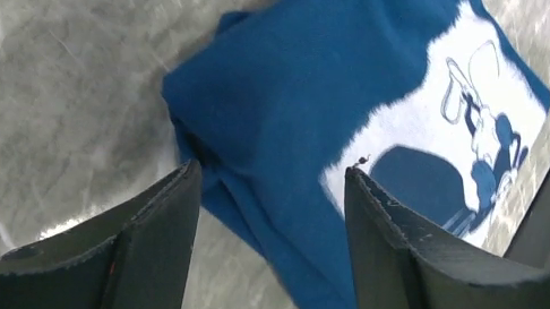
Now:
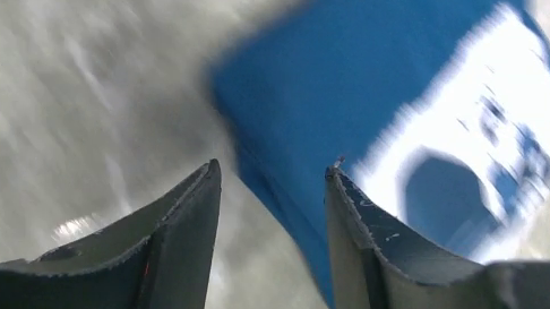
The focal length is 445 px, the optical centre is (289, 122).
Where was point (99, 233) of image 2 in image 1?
on the gripper
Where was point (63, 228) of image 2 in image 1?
out of view
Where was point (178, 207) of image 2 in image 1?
on the gripper
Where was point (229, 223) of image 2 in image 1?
hidden
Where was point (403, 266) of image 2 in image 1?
on the gripper
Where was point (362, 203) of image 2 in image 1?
on the gripper
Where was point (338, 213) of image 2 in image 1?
on the gripper
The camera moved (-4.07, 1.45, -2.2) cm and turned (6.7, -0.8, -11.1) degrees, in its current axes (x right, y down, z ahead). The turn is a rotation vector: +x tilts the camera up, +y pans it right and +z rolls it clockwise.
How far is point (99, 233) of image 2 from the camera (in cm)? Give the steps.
In image 1: it moves with the camera, so can't triangulate
Depth by eye ≈ 8.8 cm
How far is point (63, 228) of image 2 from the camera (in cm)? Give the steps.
In image 1: out of view, so can't triangulate
Depth by eye ≈ 17.2 cm
